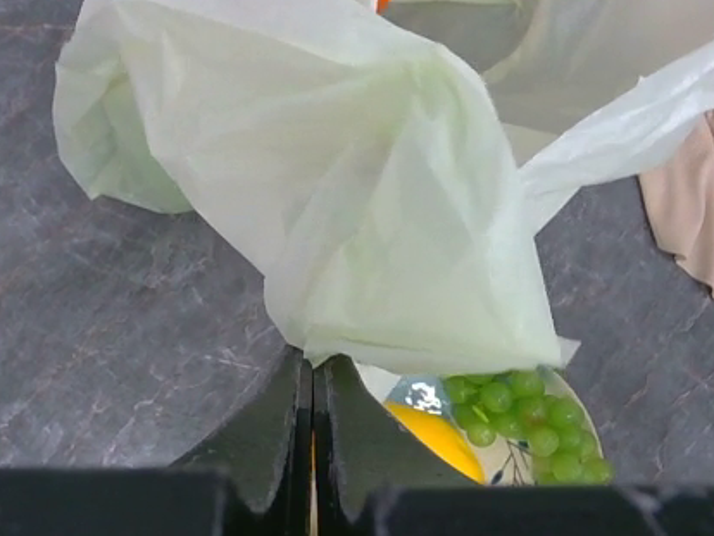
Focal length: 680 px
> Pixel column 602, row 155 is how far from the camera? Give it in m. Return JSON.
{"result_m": 0.231}
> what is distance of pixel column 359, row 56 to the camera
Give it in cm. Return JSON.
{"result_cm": 13.5}
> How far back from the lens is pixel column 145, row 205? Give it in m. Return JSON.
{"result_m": 0.430}
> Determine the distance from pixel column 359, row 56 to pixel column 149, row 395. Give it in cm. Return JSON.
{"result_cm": 33.5}
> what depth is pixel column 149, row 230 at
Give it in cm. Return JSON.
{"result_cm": 43.1}
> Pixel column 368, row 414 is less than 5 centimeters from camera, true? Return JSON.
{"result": false}
